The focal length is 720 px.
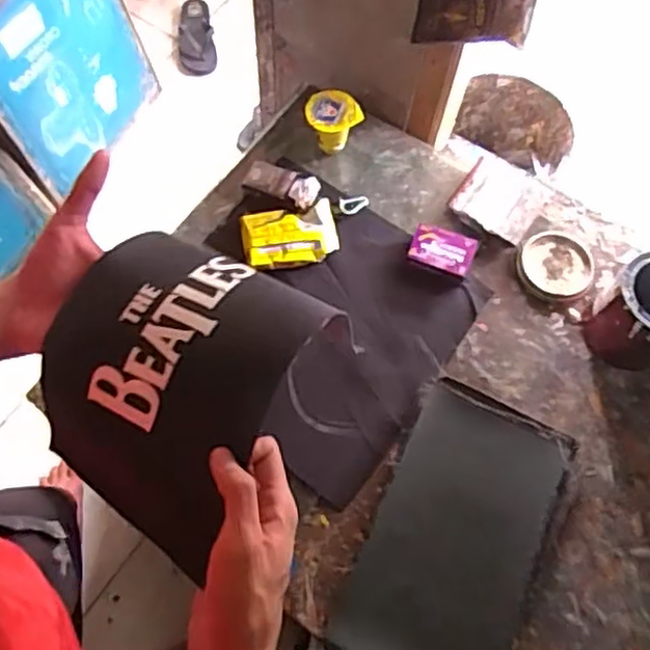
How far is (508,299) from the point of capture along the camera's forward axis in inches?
39.71

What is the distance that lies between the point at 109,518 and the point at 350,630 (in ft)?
2.652

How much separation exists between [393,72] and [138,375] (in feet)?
2.611

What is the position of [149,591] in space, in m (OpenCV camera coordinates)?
(-0.351, 0.510, 1.465)

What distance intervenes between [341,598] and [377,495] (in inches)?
4.76

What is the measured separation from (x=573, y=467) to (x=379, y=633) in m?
0.305

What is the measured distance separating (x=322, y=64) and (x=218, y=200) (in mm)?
323

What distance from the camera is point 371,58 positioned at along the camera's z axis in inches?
43.89

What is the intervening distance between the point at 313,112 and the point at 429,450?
491mm

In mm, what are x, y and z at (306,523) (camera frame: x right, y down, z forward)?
(-25, 231, 896)

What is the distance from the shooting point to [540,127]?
5.320 feet

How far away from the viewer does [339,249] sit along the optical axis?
40.10 inches

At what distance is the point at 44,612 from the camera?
1.891 feet

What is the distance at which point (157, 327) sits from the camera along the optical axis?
0.494 meters

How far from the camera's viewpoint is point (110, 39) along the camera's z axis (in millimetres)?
1622

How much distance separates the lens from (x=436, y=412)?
93.1 centimetres

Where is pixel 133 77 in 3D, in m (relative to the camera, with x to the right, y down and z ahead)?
(-0.494, -0.639, 1.745)

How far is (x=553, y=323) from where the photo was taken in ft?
3.273
